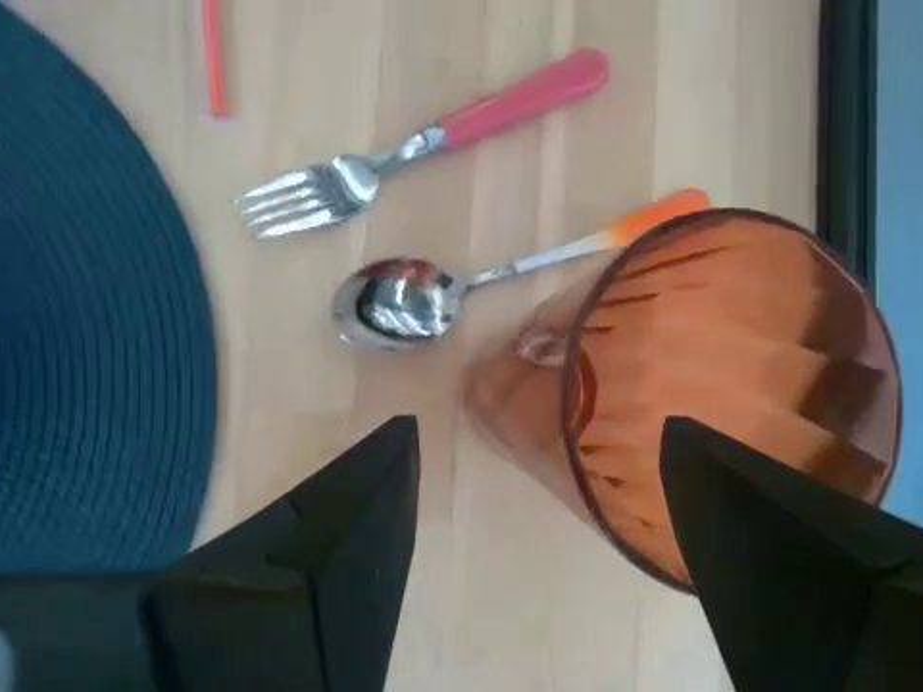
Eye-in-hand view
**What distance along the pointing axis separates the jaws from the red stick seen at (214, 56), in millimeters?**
approximately 161mm

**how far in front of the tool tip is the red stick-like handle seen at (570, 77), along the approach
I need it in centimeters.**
approximately 19.9cm

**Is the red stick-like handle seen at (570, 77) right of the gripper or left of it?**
right

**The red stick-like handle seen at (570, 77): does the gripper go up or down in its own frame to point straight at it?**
up

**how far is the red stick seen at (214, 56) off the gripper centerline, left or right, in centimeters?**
10.9cm to the left

